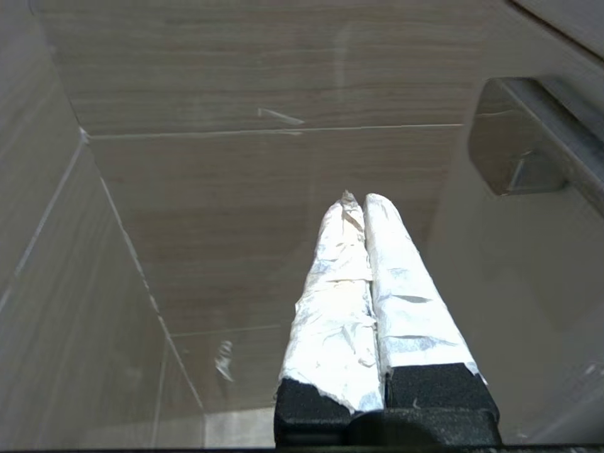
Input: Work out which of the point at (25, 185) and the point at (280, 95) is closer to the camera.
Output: The point at (25, 185).
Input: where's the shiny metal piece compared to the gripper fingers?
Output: to the right of them
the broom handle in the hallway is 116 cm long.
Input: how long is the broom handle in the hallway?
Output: the broom handle is 116 cm long.
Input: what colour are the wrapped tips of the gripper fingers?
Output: the wrapped tips are silvery white.
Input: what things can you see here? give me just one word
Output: tiles
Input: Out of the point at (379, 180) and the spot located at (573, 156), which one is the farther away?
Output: The point at (379, 180).
